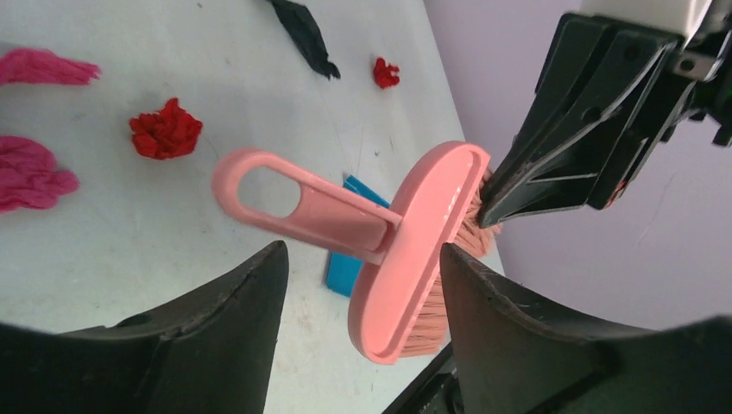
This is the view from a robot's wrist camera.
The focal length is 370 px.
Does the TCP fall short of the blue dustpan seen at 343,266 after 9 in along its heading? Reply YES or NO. NO
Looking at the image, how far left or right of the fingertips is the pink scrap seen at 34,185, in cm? left: 15.0 cm
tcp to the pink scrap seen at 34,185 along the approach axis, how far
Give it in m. 0.034 m
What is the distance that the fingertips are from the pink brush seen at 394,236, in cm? 2.0 cm
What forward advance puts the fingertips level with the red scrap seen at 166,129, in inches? 3.4 in
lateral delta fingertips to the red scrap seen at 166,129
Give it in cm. left: 11.3 cm
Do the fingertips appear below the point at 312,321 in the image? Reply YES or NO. NO
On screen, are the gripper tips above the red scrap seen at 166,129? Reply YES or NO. NO
